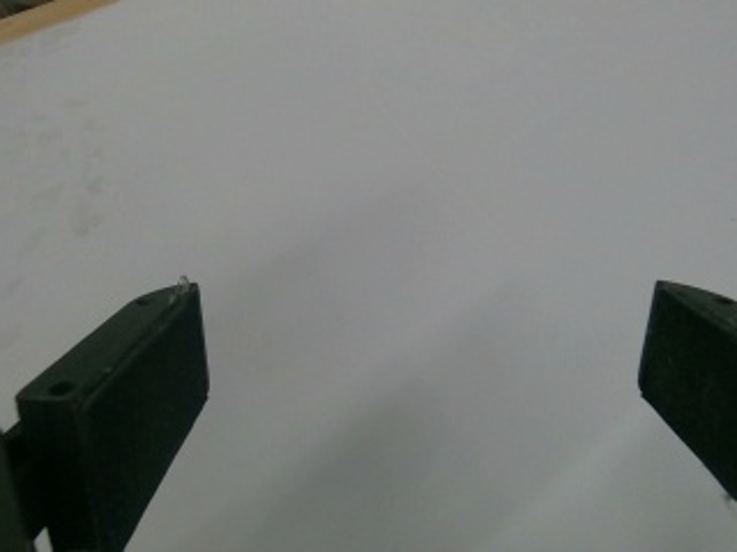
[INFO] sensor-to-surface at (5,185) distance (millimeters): 226
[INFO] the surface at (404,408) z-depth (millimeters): 150
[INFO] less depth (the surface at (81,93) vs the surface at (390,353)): surface at (390,353)
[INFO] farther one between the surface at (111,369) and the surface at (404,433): surface at (404,433)
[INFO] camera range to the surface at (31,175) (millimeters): 228
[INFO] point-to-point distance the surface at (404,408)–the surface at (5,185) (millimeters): 208
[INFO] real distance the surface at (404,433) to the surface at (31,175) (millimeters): 206
